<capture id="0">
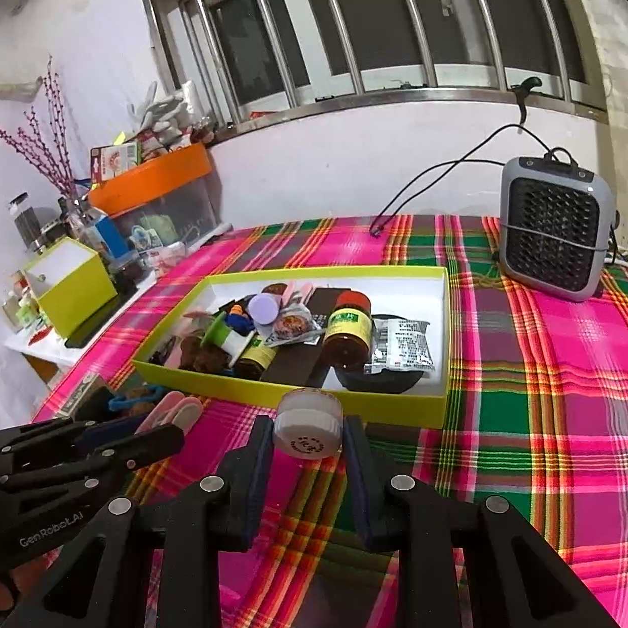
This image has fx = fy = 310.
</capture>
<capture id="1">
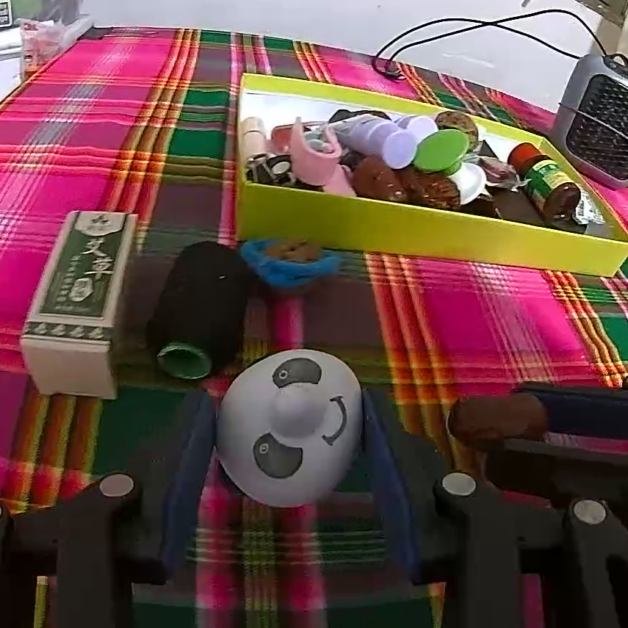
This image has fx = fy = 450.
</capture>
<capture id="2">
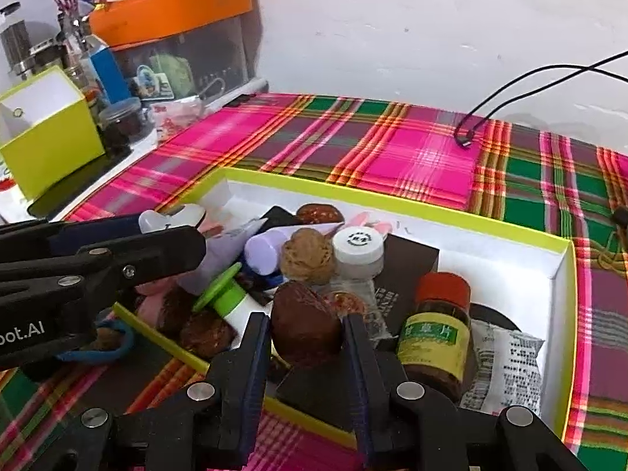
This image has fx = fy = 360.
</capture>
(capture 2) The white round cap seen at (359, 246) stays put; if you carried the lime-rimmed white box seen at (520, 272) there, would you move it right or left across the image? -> Left
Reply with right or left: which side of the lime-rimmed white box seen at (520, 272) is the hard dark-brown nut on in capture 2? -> Left
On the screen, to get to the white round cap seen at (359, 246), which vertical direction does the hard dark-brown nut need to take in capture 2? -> Up
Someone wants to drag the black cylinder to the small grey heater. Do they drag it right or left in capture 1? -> Right
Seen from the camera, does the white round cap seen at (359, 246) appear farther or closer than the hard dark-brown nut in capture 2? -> Farther
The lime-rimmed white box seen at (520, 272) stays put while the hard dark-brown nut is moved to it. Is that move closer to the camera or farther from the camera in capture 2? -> Farther
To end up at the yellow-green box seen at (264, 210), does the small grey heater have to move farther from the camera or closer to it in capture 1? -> Closer
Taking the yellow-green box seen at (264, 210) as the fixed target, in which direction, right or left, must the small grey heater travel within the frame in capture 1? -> Left
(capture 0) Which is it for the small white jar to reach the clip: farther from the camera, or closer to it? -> Farther
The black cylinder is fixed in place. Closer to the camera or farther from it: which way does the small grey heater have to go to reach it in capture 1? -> Closer
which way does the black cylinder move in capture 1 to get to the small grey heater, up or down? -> Up
